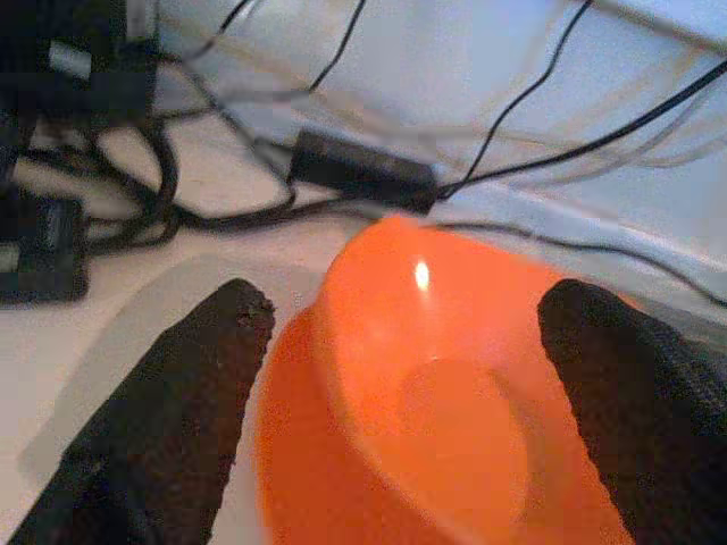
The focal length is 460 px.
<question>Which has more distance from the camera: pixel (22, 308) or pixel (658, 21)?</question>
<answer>pixel (658, 21)</answer>
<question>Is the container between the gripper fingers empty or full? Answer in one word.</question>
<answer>Empty</answer>
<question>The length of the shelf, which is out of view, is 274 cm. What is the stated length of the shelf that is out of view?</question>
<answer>The shelf's stated length is 274 cm.</answer>
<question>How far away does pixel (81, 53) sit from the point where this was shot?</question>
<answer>0.308 metres</answer>
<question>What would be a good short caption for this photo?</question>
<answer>Two dark gripper fingers reach around an orange bowl near a tangle of black cables.</answer>
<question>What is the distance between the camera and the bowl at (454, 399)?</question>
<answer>0.241 metres</answer>
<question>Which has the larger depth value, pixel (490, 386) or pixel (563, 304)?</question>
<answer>pixel (490, 386)</answer>
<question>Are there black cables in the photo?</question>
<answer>Yes, there are.</answer>
